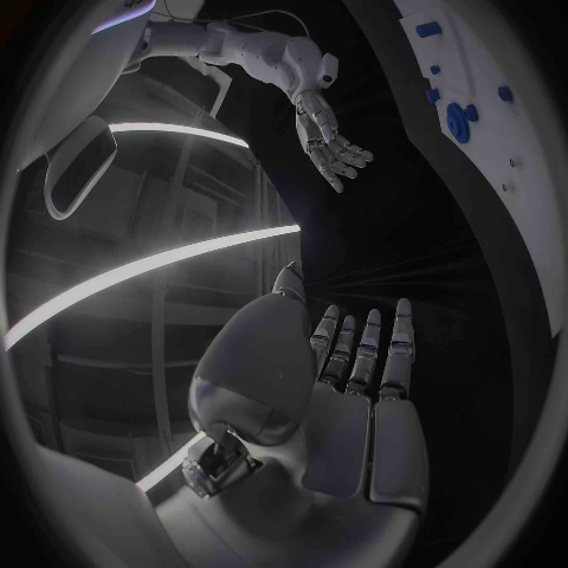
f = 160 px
the surface at 179,294 depth value ... 6.3 feet
